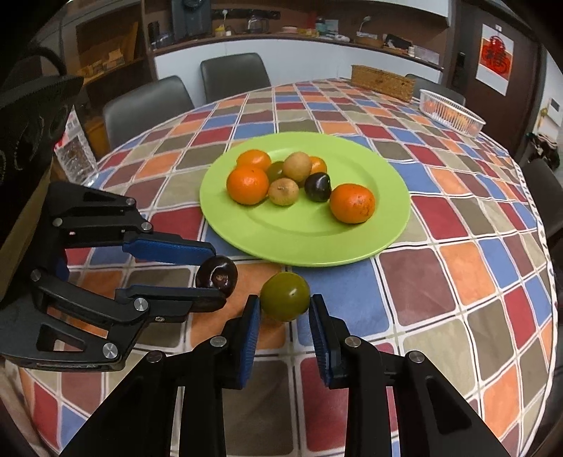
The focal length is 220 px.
depth at the point at x=439, y=184 ... 252mm
the point at x=333, y=360 → the point at x=116, y=282 length ... 198mm
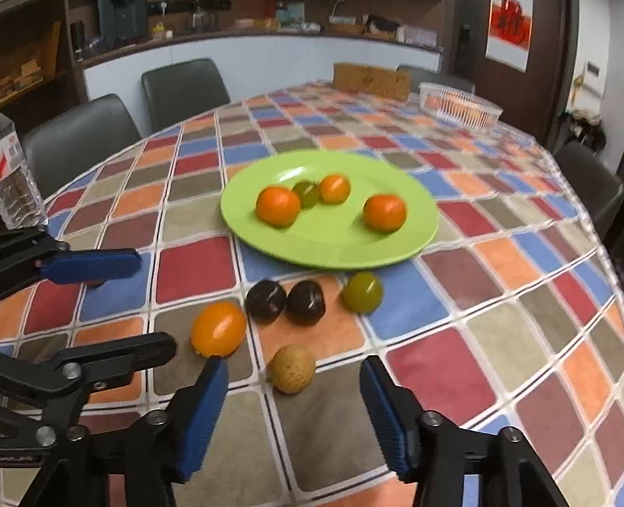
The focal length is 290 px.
depth at the point at x=204, y=362 ... 169mm
the point at x=188, y=408 → the point at x=231, y=217 length ... 198mm
